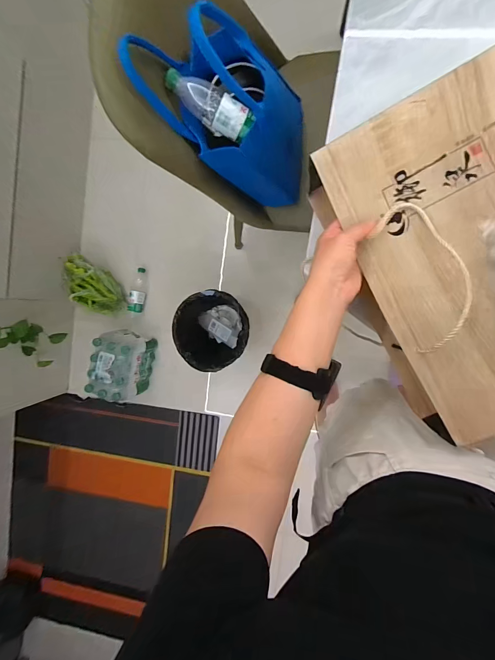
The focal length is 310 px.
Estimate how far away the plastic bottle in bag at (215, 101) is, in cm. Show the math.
Edge pixels: (166, 72), (247, 134)
Physical size ≈ 19.3 cm
Size in pixels = sqrt((247 - 166)^2 + (134 - 72)^2) = 102 px
Distance from the camera = focal length * physical size / size in pixels = 310 * 19.3 / 102 = 58.7 cm
